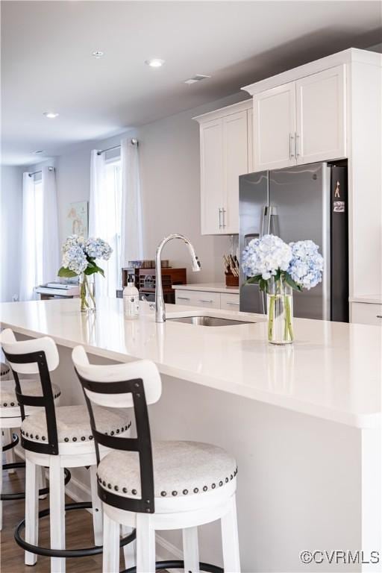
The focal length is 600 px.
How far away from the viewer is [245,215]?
4.50 meters

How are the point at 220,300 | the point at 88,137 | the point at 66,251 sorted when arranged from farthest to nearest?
the point at 88,137, the point at 220,300, the point at 66,251

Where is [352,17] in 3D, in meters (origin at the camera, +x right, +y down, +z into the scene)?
(1.00, -1.66, 3.71)

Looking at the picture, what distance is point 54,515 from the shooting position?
2.14m

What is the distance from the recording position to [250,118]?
4809mm

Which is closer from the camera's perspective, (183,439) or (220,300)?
(183,439)

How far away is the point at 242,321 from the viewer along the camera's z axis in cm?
302

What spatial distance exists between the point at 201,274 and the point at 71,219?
126 inches

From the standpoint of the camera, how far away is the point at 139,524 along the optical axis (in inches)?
63.0

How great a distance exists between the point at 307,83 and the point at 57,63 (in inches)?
74.6

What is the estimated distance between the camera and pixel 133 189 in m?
6.90

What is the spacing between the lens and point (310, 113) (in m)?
4.04

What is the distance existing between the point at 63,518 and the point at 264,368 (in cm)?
104

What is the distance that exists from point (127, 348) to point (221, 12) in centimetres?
240

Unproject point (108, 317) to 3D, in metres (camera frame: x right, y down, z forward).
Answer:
(-0.42, 0.16, 3.06)

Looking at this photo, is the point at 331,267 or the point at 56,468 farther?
the point at 331,267

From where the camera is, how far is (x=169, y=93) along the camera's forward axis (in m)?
5.42

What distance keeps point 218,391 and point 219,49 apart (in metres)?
2.95

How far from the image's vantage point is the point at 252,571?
1985 mm

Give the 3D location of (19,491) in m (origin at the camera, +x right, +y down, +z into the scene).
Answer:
(-0.94, 1.12, 3.28)

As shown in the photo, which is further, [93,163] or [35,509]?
[93,163]

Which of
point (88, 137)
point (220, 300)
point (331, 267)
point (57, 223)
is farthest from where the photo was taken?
point (57, 223)

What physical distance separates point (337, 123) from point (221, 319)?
161cm
